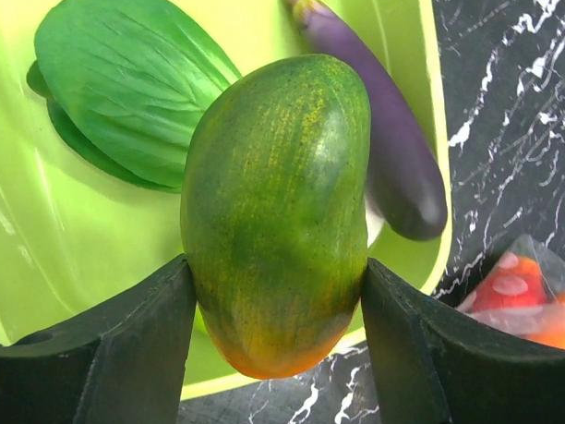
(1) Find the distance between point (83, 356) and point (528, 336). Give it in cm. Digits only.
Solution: 31.8
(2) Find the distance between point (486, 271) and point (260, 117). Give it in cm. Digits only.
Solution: 34.5
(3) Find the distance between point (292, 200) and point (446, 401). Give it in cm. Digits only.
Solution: 5.9
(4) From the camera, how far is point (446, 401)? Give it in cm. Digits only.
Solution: 7.0
